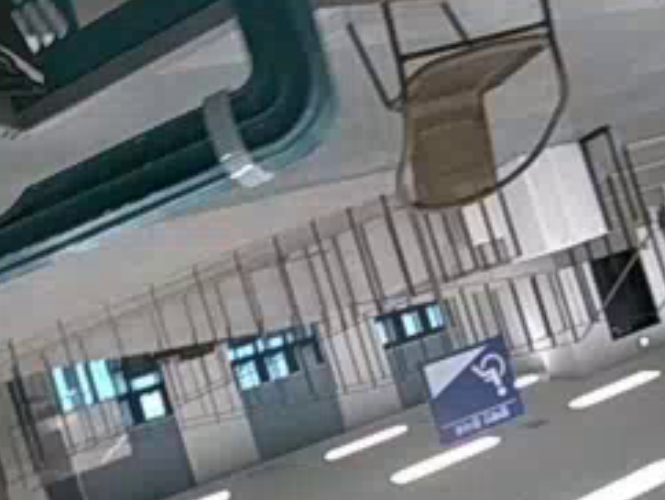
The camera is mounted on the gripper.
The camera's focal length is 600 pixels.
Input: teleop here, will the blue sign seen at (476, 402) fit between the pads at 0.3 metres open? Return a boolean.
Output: False
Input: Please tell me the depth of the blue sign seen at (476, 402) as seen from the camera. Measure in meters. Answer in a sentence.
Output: It's about 3.80 metres away.
